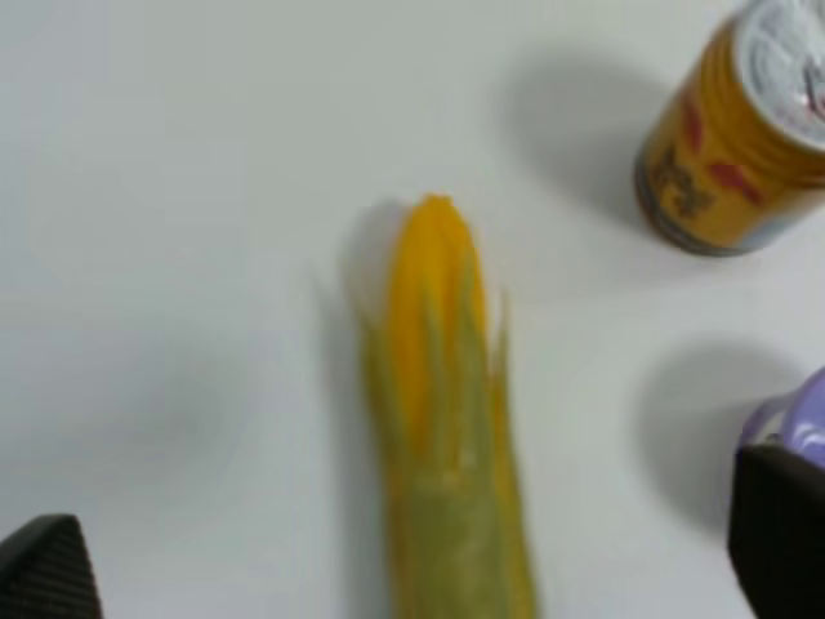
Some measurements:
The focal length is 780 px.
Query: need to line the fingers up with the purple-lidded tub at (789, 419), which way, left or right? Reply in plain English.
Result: To grasp the purple-lidded tub, the jaws have to slide right.
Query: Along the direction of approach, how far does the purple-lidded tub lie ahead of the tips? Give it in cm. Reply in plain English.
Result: Only counting the approach direction, the purple-lidded tub is forward of the fingertip plane by 8.3cm.
